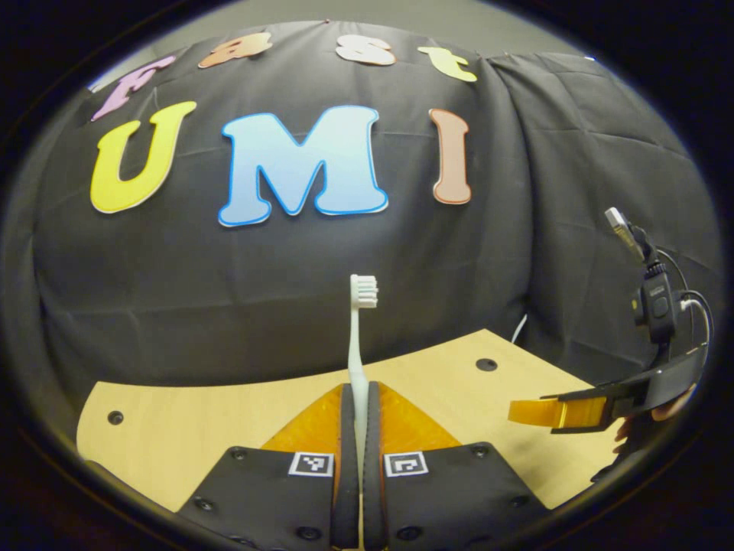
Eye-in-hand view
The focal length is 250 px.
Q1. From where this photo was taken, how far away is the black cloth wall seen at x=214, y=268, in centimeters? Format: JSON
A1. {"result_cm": 46.5}

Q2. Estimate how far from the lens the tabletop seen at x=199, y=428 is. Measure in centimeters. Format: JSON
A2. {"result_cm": 29.4}

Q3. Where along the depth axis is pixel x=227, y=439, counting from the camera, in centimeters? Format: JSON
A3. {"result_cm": 28.8}

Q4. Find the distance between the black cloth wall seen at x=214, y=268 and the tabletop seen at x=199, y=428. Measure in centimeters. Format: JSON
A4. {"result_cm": 38.9}

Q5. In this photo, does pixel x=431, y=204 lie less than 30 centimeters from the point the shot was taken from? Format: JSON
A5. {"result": false}

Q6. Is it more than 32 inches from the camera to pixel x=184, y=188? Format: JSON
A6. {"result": false}

